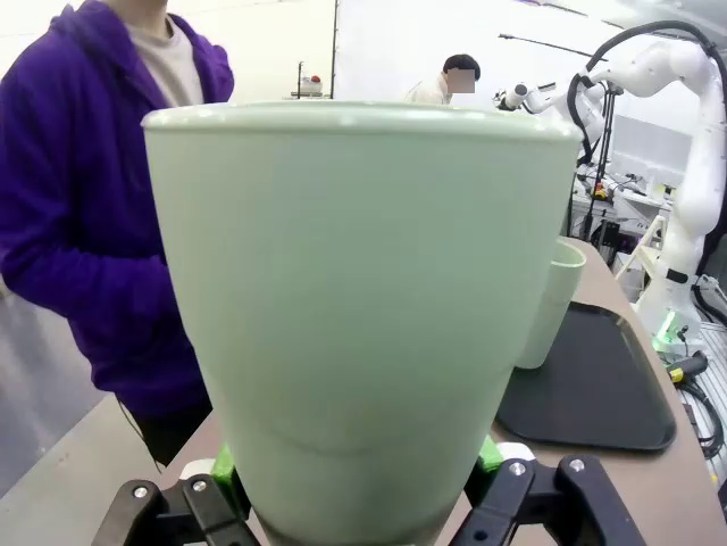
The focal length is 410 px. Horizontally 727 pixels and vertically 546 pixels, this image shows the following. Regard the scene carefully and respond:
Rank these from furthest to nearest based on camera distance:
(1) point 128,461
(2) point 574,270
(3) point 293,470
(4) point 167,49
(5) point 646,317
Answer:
(1) point 128,461, (5) point 646,317, (4) point 167,49, (2) point 574,270, (3) point 293,470

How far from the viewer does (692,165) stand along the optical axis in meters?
0.619

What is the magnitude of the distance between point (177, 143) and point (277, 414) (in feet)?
0.164

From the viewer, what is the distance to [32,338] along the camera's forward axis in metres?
1.285

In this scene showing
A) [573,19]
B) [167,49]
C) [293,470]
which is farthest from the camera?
[573,19]

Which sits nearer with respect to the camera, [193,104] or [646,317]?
[193,104]

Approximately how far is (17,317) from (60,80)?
1.317 meters

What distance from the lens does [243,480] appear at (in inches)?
3.79

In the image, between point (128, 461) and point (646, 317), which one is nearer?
point (646, 317)

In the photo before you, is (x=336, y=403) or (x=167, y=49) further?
(x=167, y=49)

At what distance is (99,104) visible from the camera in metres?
0.414

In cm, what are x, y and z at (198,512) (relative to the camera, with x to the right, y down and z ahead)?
(-3.7, 5.5, 8.3)

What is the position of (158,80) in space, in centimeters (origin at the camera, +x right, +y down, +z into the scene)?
(-27.8, -28.5, 49.0)

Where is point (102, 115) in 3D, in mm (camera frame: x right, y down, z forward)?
(-317, -209, 421)

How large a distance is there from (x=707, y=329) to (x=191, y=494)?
3.801 ft

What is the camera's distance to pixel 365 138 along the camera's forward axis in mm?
48

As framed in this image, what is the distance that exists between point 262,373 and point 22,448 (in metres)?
1.769

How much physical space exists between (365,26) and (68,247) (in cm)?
309.8

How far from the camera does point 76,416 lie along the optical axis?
1461 mm

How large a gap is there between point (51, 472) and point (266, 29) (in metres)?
4.283

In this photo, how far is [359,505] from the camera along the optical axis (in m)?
0.085

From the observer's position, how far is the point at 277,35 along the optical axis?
3.779 meters

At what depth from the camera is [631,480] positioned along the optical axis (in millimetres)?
326
